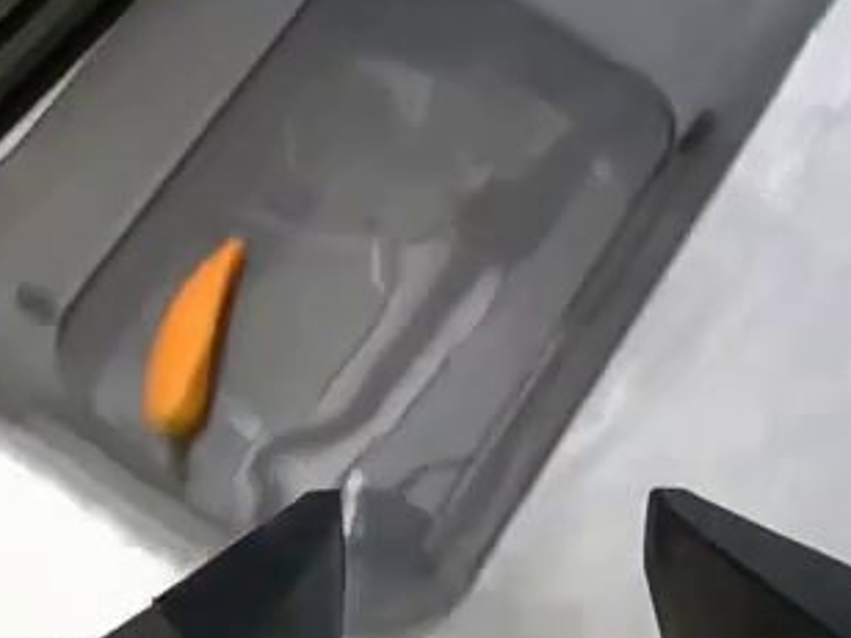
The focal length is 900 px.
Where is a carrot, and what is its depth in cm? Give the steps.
Position in the image: (189, 338)
Edge pixels: (166, 434), (208, 257)
Apparent size = sqrt((208 - 166)^2 + (434 - 257)^2) = 182 px
Real size: about 4.9 cm
Distance = focal length * real size / apparent size = 900 * 4.9 / 182 = 24.2 cm
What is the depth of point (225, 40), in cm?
26.1
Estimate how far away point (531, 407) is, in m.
0.25
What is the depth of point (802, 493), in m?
0.25
